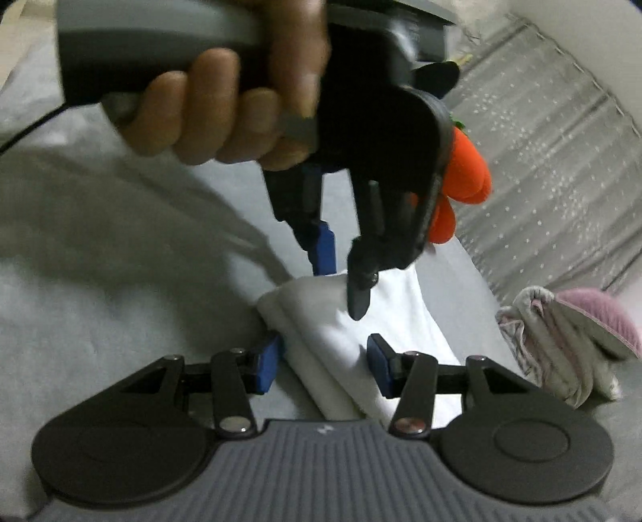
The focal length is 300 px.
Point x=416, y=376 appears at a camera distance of 7.7cm.
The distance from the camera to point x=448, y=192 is 55.1cm.
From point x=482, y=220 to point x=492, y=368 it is 269.4cm.
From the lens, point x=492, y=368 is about 7.4cm away.
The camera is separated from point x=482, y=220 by 235.8cm.
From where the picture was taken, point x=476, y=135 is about 233.9cm away.
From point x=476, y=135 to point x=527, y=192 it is 72.6cm.
